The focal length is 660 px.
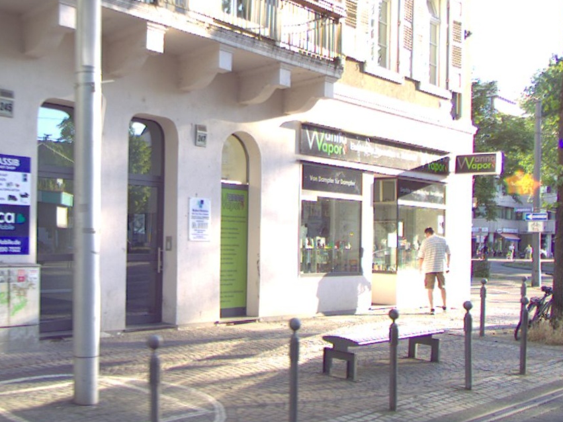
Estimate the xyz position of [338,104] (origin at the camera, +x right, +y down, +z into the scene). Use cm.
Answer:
(109, -209, 1416)

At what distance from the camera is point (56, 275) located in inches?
403

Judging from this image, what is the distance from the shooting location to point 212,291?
11224mm

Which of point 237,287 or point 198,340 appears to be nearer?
point 198,340

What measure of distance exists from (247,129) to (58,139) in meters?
3.47

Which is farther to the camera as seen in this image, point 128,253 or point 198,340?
point 128,253

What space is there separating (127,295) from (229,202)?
2544 millimetres

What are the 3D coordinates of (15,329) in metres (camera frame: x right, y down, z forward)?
(-3.37, 1.46, 7.91)

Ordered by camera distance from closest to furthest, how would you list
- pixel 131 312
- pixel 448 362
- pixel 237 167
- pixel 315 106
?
pixel 448 362
pixel 131 312
pixel 237 167
pixel 315 106

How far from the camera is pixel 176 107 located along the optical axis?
1059 centimetres

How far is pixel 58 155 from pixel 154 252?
218 centimetres

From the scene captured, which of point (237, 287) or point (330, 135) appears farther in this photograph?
point (330, 135)

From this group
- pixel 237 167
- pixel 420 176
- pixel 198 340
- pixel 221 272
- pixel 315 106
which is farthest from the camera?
pixel 420 176

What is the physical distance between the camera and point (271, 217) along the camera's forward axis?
12.5 meters

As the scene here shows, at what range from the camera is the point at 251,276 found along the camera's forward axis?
1232cm

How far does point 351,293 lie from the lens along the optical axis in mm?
14453

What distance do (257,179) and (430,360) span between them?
4.75m

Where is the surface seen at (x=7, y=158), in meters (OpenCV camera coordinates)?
(-3.60, -0.69, 8.23)

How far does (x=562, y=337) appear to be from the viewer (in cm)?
1158

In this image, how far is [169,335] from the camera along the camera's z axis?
31.5 ft

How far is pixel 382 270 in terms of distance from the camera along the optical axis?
53.2ft

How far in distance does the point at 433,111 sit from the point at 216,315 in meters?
8.39

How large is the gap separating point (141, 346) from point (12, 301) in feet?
6.00
